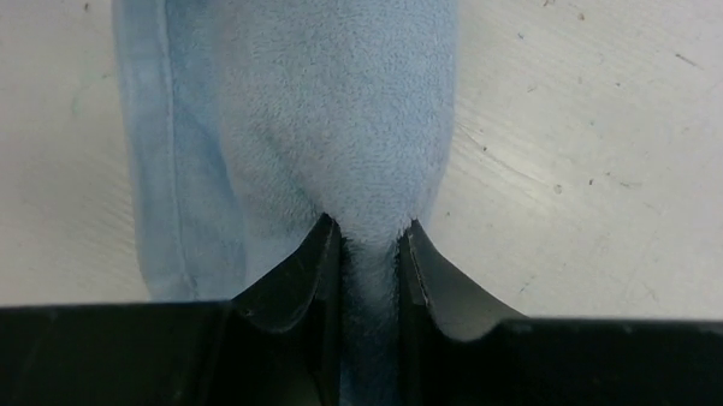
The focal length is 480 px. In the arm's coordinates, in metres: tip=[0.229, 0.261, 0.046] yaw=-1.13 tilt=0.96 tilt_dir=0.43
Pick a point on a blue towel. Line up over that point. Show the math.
Blue towel: pixel (286, 1)
Where the gripper would land: (370, 225)
Error right in the image ≈ -0.026 m
Error up in the image ≈ 0.071 m
Image right, in the arm's axes = (cos(yaw), sin(yaw)) = (cos(-1.13), sin(-1.13)) = (0.427, -0.904)
Image up, in the arm's axes = (-sin(yaw), cos(yaw)) = (0.904, 0.427)
Move = error right × image right + error up × image up = -0.026 × (0.427, -0.904) + 0.071 × (0.904, 0.427) = (0.053, 0.054) m
Target = tip + move = (0.229, 0.261) + (0.053, 0.054) = (0.282, 0.315) m
Distance to move = √(0.053² + 0.054²) = 0.076 m
Lined up to begin with (within 0.02 m)? 0.076 ≥ 0.02, so no
